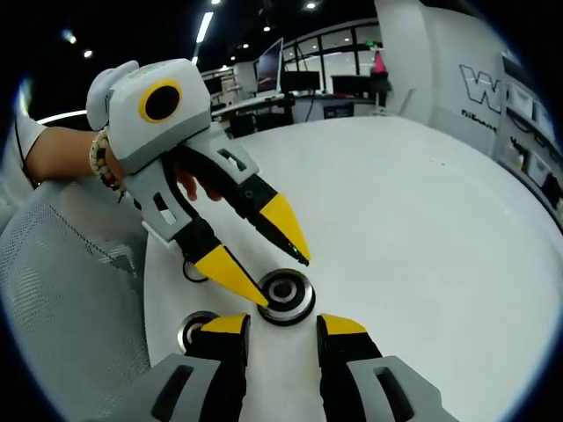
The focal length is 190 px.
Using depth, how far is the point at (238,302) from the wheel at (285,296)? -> Around 0.045 m.
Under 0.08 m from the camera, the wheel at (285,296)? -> No.
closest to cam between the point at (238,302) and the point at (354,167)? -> The point at (238,302).
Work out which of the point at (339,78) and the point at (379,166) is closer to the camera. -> The point at (379,166).
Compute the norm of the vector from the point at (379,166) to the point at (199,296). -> Around 0.337 m.
